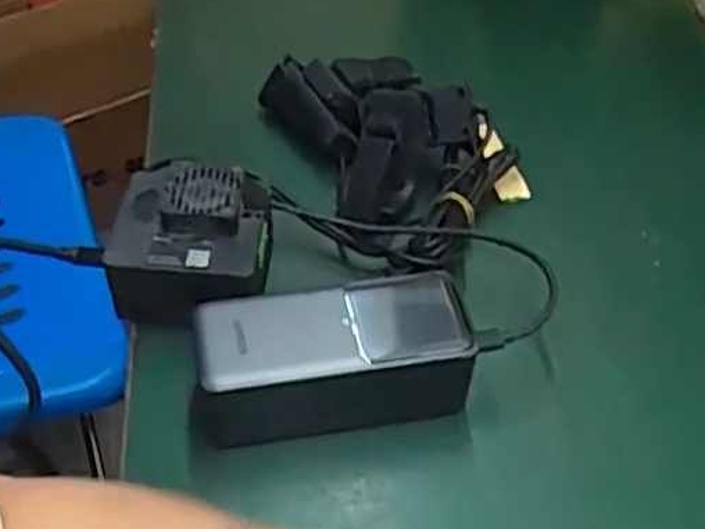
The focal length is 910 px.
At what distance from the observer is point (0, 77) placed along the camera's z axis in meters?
1.381

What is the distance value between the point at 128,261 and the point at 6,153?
0.644 m

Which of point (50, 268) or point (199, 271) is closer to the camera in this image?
point (199, 271)

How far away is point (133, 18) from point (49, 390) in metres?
0.659

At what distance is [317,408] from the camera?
0.420 metres

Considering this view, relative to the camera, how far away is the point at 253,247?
18.26 inches

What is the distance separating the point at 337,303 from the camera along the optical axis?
1.410 ft

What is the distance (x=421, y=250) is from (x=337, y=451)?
11.9cm

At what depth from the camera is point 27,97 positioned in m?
1.411

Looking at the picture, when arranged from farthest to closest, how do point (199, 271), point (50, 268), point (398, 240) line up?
point (50, 268), point (398, 240), point (199, 271)

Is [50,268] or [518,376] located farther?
[50,268]

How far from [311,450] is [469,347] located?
9.5 cm

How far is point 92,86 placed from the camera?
1388 mm

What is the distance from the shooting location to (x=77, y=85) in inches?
54.48

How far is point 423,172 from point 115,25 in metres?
0.869

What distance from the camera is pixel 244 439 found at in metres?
0.428

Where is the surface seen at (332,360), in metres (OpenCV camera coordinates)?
(-0.010, 0.044, 0.412)

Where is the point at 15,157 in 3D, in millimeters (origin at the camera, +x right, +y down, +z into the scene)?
(-379, -118, 1028)

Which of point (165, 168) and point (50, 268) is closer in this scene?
point (165, 168)

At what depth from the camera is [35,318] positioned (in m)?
0.897

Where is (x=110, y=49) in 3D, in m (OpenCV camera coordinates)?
(-0.348, -0.305, 1.332)

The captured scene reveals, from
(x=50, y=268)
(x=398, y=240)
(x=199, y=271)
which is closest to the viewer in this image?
(x=199, y=271)

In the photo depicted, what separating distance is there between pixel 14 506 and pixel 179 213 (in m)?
0.178
